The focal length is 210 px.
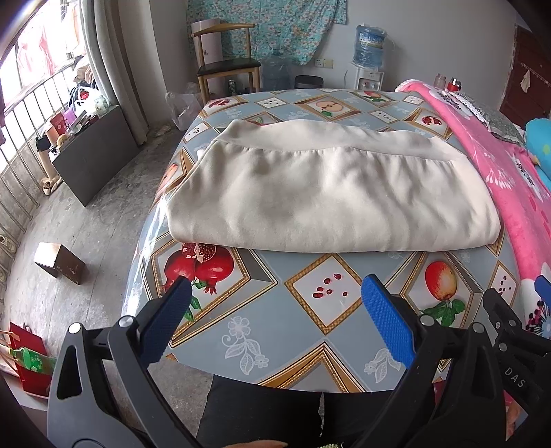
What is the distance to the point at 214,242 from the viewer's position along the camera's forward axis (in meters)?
0.219

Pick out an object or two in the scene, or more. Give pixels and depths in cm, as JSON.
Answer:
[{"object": "bench", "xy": [275, 310], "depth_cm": 19.4}, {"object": "folded cream garment", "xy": [327, 196], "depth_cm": 25.6}]

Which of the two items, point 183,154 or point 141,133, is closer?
point 183,154

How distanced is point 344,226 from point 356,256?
0.143 feet

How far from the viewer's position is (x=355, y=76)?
4.637ft

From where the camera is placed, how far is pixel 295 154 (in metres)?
0.305

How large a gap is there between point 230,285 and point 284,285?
0.057 m

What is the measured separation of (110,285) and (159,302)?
941mm

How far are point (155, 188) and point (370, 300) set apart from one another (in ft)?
3.810

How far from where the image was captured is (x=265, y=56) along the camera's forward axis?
1429mm

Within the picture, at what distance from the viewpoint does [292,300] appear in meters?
0.199

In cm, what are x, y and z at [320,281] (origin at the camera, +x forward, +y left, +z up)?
(21.1, -4.6, -6.5)

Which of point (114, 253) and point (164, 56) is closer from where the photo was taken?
point (114, 253)

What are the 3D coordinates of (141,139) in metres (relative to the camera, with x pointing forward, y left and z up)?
(1.234, 0.991, 0.585)

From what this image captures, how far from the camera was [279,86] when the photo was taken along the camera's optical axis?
158.2 cm

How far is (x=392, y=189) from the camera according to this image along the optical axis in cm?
25.2

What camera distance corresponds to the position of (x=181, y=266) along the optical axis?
0.225 metres

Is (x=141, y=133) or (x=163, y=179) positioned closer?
(x=163, y=179)
